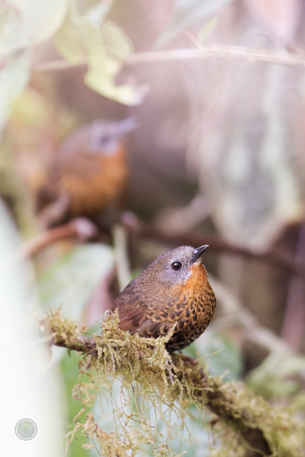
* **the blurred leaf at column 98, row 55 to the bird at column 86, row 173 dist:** 88 millimetres
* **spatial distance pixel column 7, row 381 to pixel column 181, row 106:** 233 millimetres
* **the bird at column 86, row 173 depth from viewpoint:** 282 millimetres
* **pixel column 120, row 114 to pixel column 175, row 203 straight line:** 80 millimetres
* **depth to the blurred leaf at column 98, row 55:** 210 millimetres
